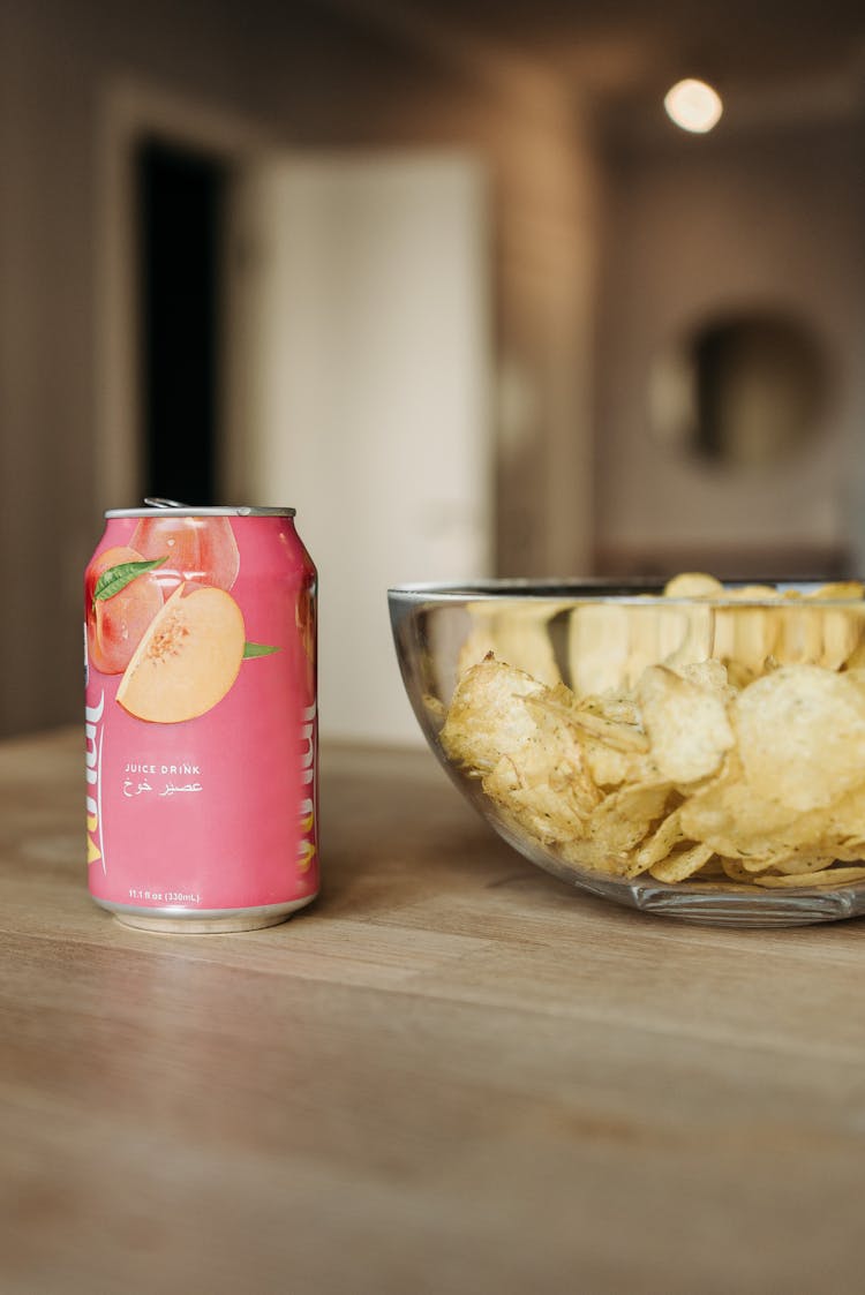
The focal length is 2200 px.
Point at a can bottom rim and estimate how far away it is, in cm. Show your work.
Position in the image: (202, 918)
Edges: (96, 903), (314, 897)
Size in the image = sqrt((314 - 96)^2 + (903 - 897)^2) = 218 px
Actual size ≈ 6.3 cm
Depth = focal length * actual size / size in the image = 2200 * 6.3 / 218 = 63.6 cm
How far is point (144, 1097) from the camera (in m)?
0.515
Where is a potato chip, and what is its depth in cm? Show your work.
Position in the image: (684, 724)
Edges: (655, 665), (707, 776)
Size in the image = sqrt((707 - 655)^2 + (776 - 665)^2) = 123 px
Actual size ≈ 3.3 cm
Depth = focal length * actual size / size in the image = 2200 * 3.3 / 123 = 59.0 cm
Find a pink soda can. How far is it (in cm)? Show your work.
Position in the image: (201, 717)
Edges: (197, 507), (204, 931)
Size in the image = sqrt((204 - 197)^2 + (931 - 507)^2) = 424 px
Actual size ≈ 12.0 cm
Depth = focal length * actual size / size in the image = 2200 * 12.0 / 424 = 62.3 cm
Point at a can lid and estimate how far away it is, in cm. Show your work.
Position in the image: (196, 512)
Edges: (106, 509), (295, 511)
Size in the image = sqrt((295 - 106)^2 + (511 - 509)^2) = 189 px
Actual size ≈ 5.3 cm
Depth = focal length * actual size / size in the image = 2200 * 5.3 / 189 = 61.7 cm
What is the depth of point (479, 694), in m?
0.637
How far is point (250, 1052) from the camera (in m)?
0.542
